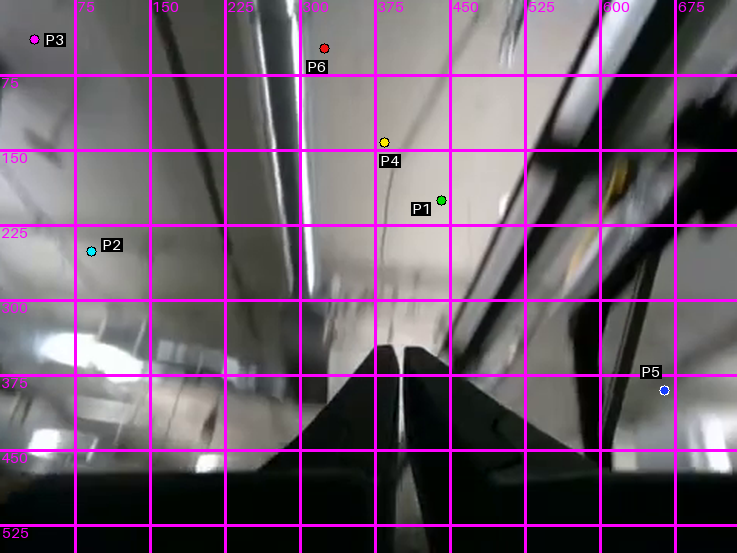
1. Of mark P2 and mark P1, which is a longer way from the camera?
mark P2
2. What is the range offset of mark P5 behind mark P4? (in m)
1.42
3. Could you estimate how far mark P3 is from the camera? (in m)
2.22
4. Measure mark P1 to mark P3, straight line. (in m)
2.12
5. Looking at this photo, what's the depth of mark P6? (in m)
2.03
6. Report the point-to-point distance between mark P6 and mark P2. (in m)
2.56
